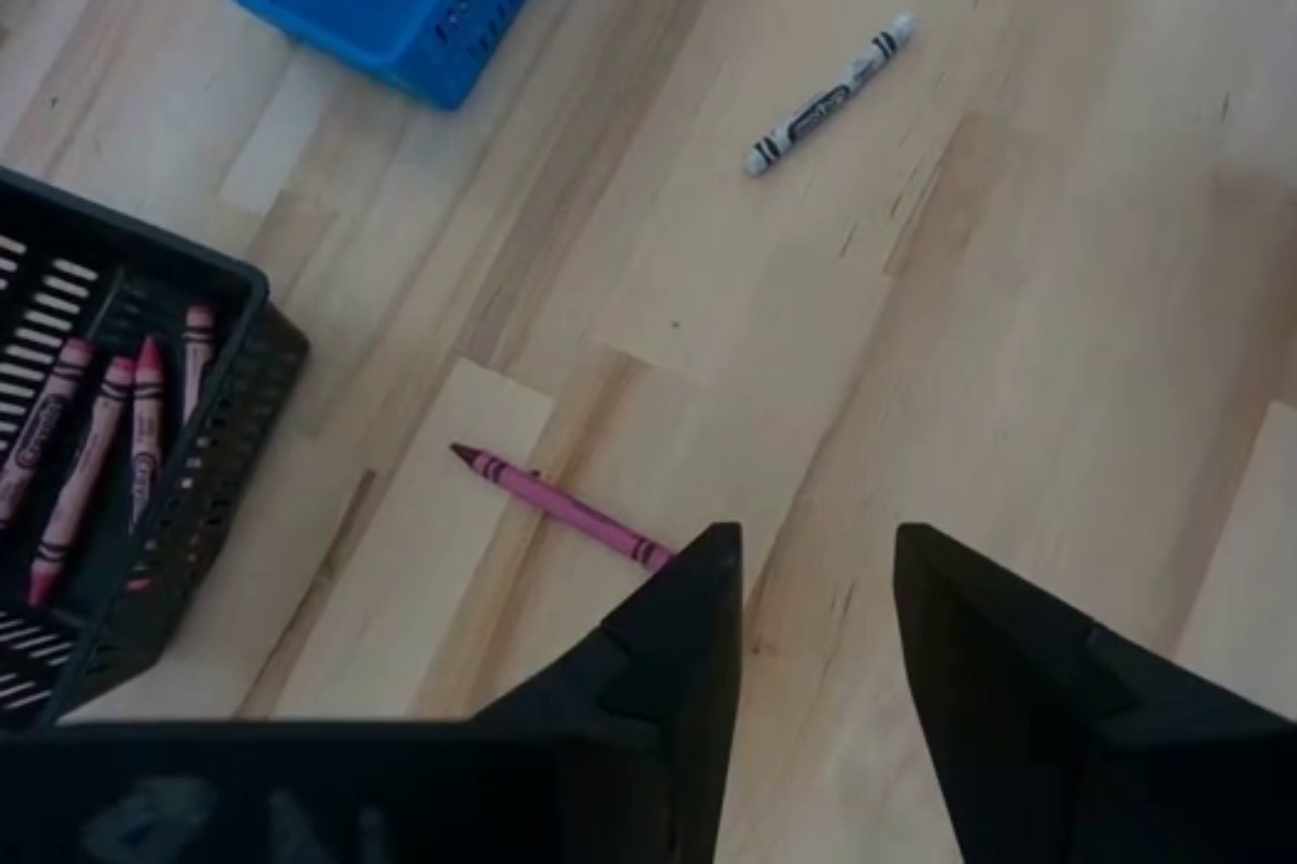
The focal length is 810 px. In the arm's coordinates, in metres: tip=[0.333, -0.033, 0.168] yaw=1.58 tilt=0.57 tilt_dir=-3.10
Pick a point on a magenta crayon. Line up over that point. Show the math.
Magenta crayon: pixel (117, 380)
Going straight down, the gripper lands at: (801, 590)
Gap right in the picture ≈ -0.249 m
Gap up in the picture ≈ 0.075 m
Picture right, in the arm's axes = (cos(yaw), sin(yaw)) = (cos(1.58), sin(1.58)) = (-0.009, 1.000)
Picture up, in the arm's axes = (-sin(yaw), cos(yaw)) = (-1.000, -0.009)
Move = gap right * picture right + gap up * picture up = -0.249 * (-0.009, 1.000) + 0.075 * (-1.000, -0.009) = (-0.073, -0.250) m
Target = tip + move = (0.333, -0.033) + (-0.073, -0.250) = (0.260, -0.283) m
Length of the move = sqrt((-0.073)^2 + (-0.250)^2) = 0.260 m
Lined up before moving (within 0.02 m)? 0.260 >= 0.02, so no
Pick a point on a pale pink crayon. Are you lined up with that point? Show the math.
Pale pink crayon: pixel (622, 540)
Going straight down, the gripper lands at: (801, 590)
Gap right in the picture ≈ -0.062 m
Gap up in the picture ≈ 0.017 m
Picture right, in the arm's axes = (cos(yaw), sin(yaw)) = (cos(1.58), sin(1.58)) = (-0.009, 1.000)
Picture up, in the arm's axes = (-sin(yaw), cos(yaw)) = (-1.000, -0.009)
Move = gap right * picture right + gap up * picture up = -0.062 * (-0.009, 1.000) + 0.017 * (-1.000, -0.009) = (-0.016, -0.062) m
Target = tip + move = (0.333, -0.033) + (-0.016, -0.062) = (0.317, -0.095) m
Length of the move = sqrt((-0.016)^2 + (-0.062)^2) = 0.064 m
Lined up (within 0.02 m)? 0.064 >= 0.02, so no
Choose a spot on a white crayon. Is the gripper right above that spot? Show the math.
White crayon: pixel (798, 125)
Going straight down, the gripper lands at: (801, 590)
Gap right in the picture ≈ 0.002 m
Gap up in the picture ≈ 0.168 m
Picture right, in the arm's axes = (cos(yaw), sin(yaw)) = (cos(1.58), sin(1.58)) = (-0.009, 1.000)
Picture up, in the arm's axes = (-sin(yaw), cos(yaw)) = (-1.000, -0.009)
Move = gap right * picture right + gap up * picture up = 0.002 * (-0.009, 1.000) + 0.168 * (-1.000, -0.009) = (-0.168, 0.000) m
Target = tip + move = (0.333, -0.033) + (-0.168, 0.000) = (0.165, -0.033) m
Length of the move = sqrt((-0.168)^2 + 0.000^2) = 0.168 m
Lined up (within 0.02 m)? 0.168 >= 0.02, so no
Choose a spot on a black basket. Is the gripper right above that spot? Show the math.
Black basket: pixel (105, 280)
Going straight down, the gripper lands at: (801, 590)
Gap right in the picture ≈ -0.260 m
Gap up in the picture ≈ 0.114 m
Picture right, in the arm's axes = (cos(yaw), sin(yaw)) = (cos(1.58), sin(1.58)) = (-0.009, 1.000)
Picture up, in the arm's axes = (-sin(yaw), cos(yaw)) = (-1.000, -0.009)
Move = gap right * picture right + gap up * picture up = -0.260 * (-0.009, 1.000) + 0.114 * (-1.000, -0.009) = (-0.112, -0.261) m
Target = tip + move = (0.333, -0.033) + (-0.112, -0.261) = (0.221, -0.294) m
Length of the move = sqrt((-0.112)^2 + (-0.261)^2) = 0.284 m
Lined up (within 0.02 m)? 0.284 >= 0.02, so no
